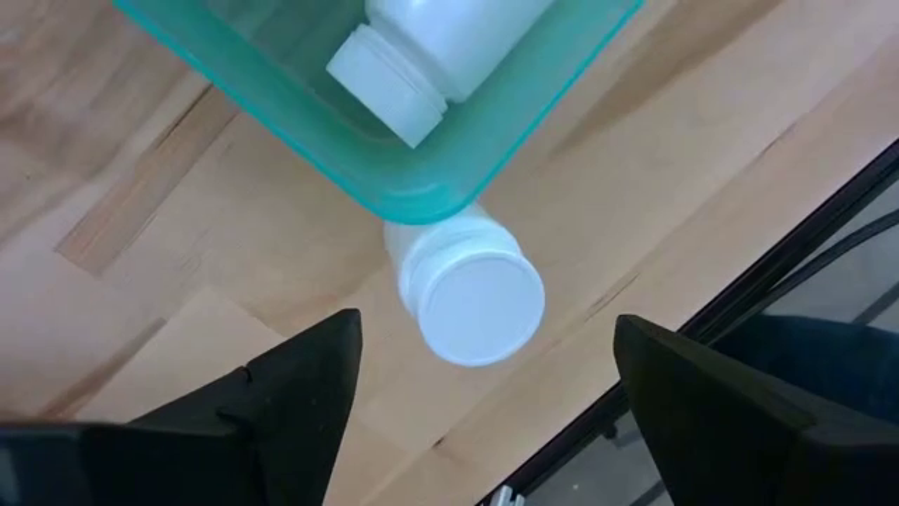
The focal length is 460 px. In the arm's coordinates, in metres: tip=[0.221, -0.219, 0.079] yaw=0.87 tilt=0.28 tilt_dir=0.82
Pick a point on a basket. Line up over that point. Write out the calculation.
Basket: pixel (420, 190)
Spot straight below the gripper: (473, 307)
Error right in the picture: about -0.010 m
Error up in the picture: about 0.028 m
Picture right, in the arm's axes = (cos(yaw), sin(yaw)) = (cos(0.87), sin(0.87)) = (0.645, 0.764)
Picture up, in the arm's axes = (-sin(yaw), cos(yaw)) = (-0.764, 0.645)
Move = error right * picture right + error up * picture up = -0.010 * (0.645, 0.764) + 0.028 * (-0.764, 0.645) = (-0.028, 0.010) m
New position = tip + move = (0.221, -0.219) + (-0.028, 0.010) = (0.193, -0.209) m
Distance to move = sqrt((-0.028)^2 + 0.010^2) = 0.030 m
Already lined up (within 0.02 m)? 0.030 >= 0.02, so no
